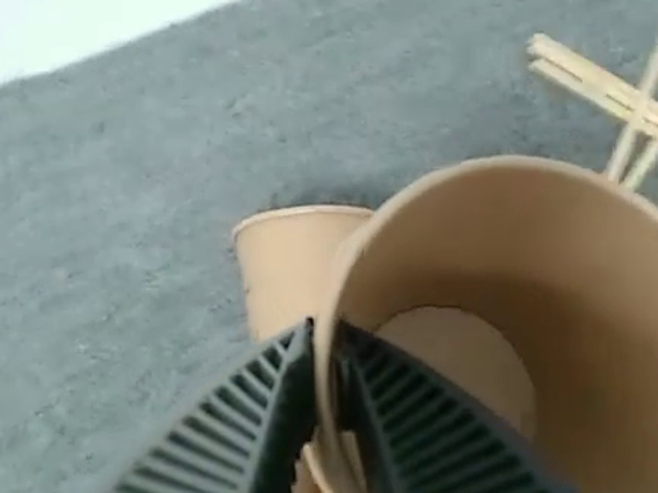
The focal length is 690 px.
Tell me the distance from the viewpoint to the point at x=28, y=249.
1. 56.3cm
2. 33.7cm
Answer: 2
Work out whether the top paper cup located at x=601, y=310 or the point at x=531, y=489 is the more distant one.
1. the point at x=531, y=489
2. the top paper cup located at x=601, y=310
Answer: 2
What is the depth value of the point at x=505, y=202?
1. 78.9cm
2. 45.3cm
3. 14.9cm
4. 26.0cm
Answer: 3
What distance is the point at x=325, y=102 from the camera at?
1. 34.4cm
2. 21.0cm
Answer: 1
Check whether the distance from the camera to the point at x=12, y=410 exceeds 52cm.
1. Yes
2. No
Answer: 2
